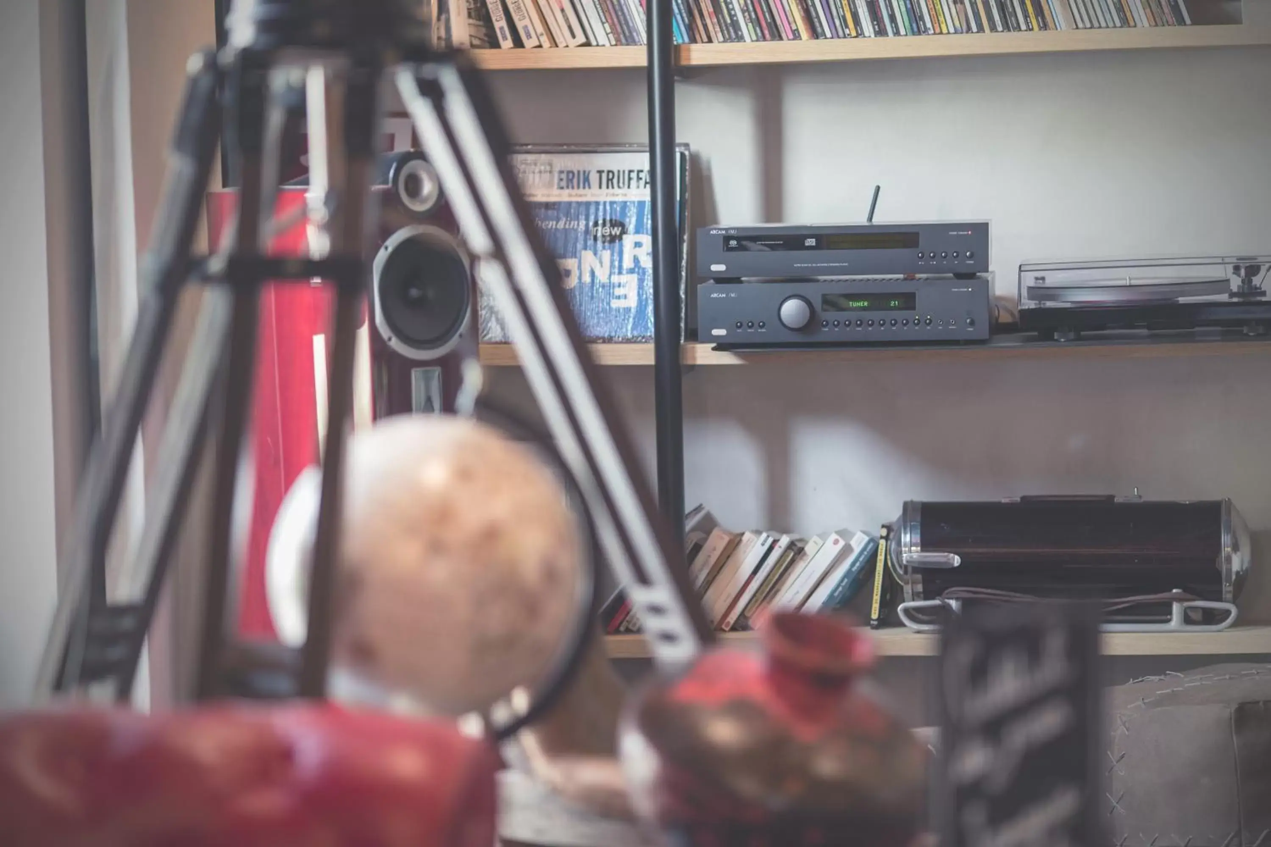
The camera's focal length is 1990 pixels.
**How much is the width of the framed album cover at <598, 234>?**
1.2 feet.

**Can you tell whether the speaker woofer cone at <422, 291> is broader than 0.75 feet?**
No.

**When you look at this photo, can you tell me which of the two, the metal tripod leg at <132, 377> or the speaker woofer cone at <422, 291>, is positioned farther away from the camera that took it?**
The speaker woofer cone.

